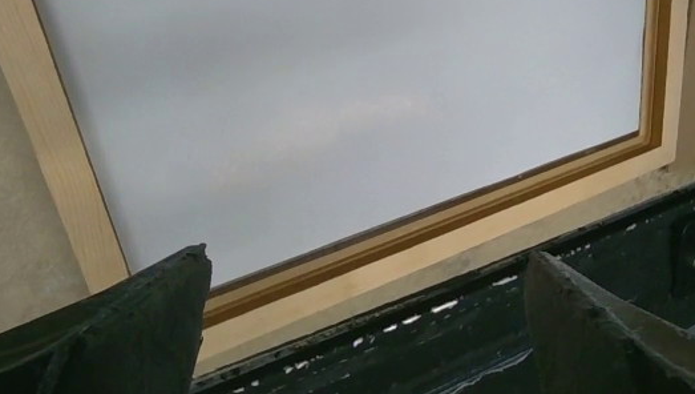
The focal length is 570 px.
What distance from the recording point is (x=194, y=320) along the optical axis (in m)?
0.137

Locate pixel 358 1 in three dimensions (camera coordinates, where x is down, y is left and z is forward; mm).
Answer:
(-86, -5, 248)

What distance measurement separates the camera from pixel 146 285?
11.6cm

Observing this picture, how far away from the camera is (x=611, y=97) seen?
0.334 m

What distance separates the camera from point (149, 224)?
246 millimetres

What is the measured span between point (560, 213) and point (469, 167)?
0.277ft

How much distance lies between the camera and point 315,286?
276 millimetres

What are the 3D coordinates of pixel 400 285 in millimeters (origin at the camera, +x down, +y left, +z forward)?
(49, -30, 318)

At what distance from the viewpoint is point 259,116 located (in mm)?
249

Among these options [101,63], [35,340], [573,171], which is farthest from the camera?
[573,171]

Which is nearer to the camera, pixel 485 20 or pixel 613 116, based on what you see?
pixel 485 20

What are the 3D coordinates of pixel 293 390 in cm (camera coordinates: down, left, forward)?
(10.3, 2.8, 31.3)

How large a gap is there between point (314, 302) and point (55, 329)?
0.188m

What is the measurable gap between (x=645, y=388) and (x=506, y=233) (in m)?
0.268

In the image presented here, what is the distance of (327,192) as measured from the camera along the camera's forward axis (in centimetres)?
27.6

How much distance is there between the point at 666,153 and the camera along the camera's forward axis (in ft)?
1.176

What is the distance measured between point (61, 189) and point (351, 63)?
0.127 m

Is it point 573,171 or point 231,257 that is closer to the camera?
point 231,257

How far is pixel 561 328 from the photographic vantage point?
0.112 meters

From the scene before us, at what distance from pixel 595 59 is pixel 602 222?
0.117m

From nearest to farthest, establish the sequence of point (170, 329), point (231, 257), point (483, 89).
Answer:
point (170, 329) < point (231, 257) < point (483, 89)

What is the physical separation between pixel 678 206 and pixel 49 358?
1.427 ft

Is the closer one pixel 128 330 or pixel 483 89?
pixel 128 330
